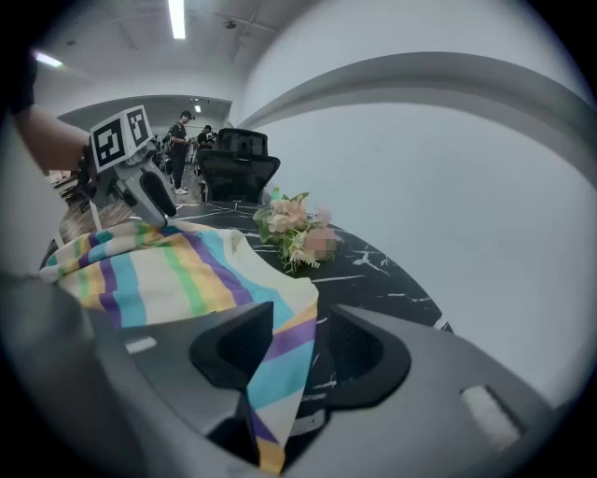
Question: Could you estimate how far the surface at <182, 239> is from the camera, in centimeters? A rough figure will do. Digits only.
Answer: 21

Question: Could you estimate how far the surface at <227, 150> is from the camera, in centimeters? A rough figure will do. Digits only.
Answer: 67

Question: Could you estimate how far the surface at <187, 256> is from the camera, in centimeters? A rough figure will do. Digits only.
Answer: 20

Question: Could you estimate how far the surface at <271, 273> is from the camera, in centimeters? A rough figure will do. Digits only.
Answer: 22

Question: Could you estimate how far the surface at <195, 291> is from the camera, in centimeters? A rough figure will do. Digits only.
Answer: 15

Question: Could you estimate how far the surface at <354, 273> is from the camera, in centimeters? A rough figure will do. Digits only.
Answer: 27

